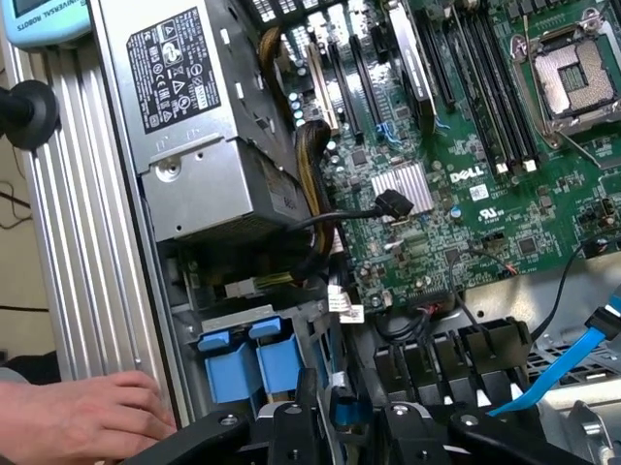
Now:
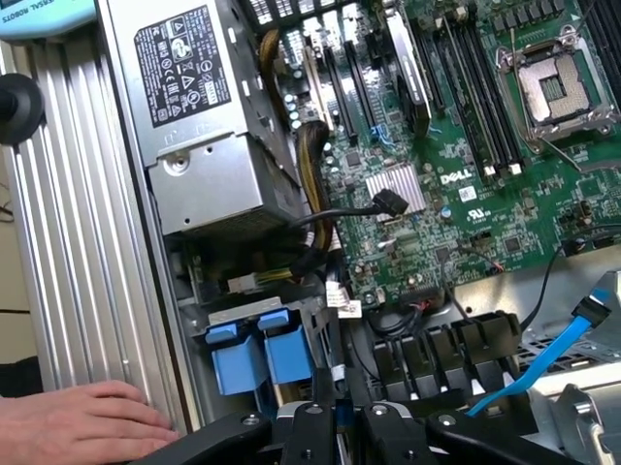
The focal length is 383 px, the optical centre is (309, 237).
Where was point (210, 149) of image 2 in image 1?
[200, 155]
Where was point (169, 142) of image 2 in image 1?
[160, 149]
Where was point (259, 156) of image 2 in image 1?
[253, 160]
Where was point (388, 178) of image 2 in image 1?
[395, 177]
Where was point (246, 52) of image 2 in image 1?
[245, 52]
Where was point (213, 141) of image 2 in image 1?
[204, 147]
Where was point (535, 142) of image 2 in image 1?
[552, 137]
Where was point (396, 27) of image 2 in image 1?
[398, 20]
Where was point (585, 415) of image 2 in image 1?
[595, 436]
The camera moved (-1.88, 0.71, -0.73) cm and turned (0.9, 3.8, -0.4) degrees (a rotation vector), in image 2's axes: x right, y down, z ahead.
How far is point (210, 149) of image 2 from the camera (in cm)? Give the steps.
Same point in image 1: (200, 155)
Lens distortion: small
Corrected for the turn = (200, 155) rotated by (-0.9, -3.8, 0.4) degrees = (173, 159)
Parallax in x = 173 - 210 = -37 px
Pixels from centre = 173 - 309 = -136 px
Depth = (focal length * move right - pixels from centre * move ahead) / parallax = (383 * (-1.88) - (-136) * (-0.73)) / (-37) = (-720.04 - 99.28) / (-37) = -819.32 / (-37) = 22.1 cm
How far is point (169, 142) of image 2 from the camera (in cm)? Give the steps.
Same point in image 1: (160, 149)
Lens distortion: small
Corrected for the turn = (160, 149) rotated by (-0.9, -3.8, 0.4) degrees = (131, 152)
Parallax in x = 131 - 169 = -38 px
Pixels from centre = 131 - 309 = -178 px
Depth = (focal length * move right - pixels from centre * move ahead) / parallax = (383 * (-1.88) - (-178) * (-0.73)) / (-38) = (-720.04 - 129.94) / (-38) = -849.98 / (-38) = 22.4 cm
